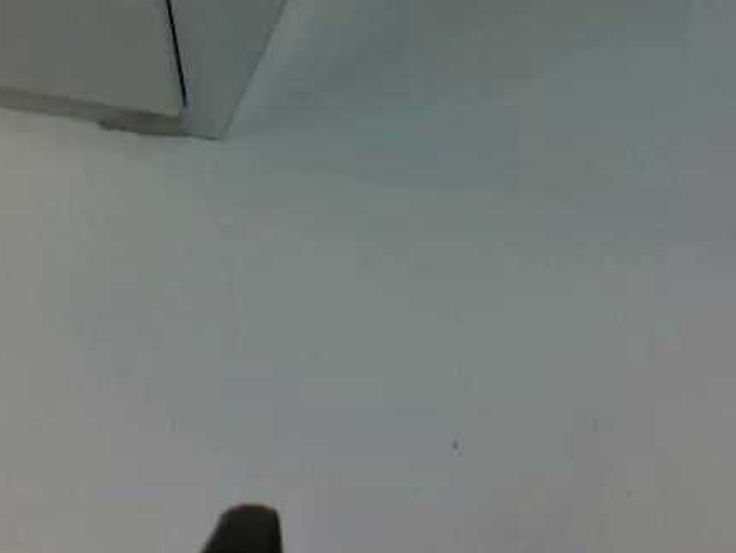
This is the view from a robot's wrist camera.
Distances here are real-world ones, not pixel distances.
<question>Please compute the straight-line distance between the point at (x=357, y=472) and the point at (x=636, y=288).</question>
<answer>0.168 metres</answer>
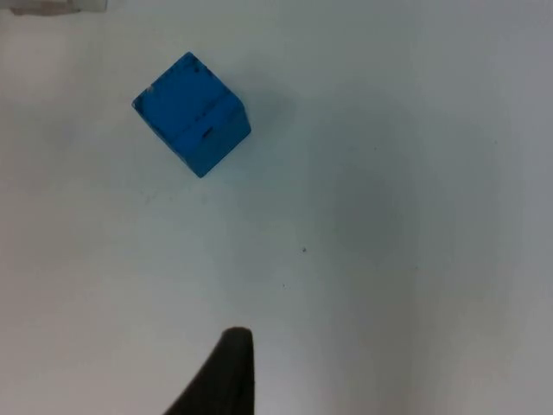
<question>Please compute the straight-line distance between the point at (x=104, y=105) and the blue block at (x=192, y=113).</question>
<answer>0.092 metres</answer>
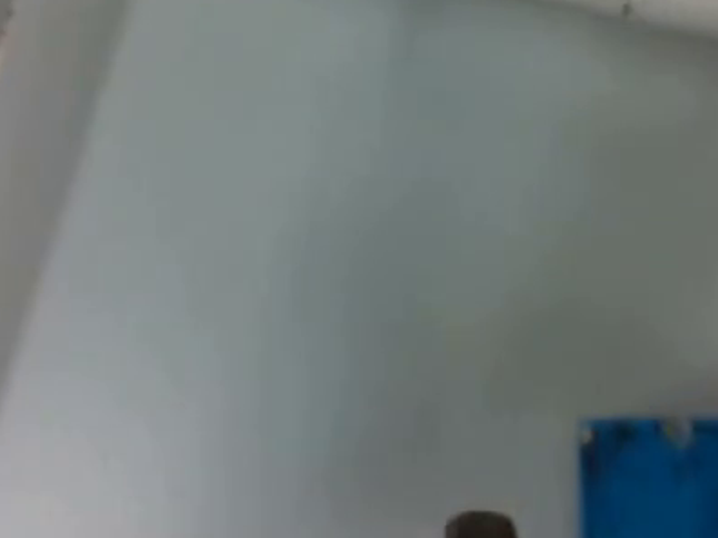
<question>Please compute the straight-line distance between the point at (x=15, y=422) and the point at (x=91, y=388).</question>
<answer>0.018 metres</answer>
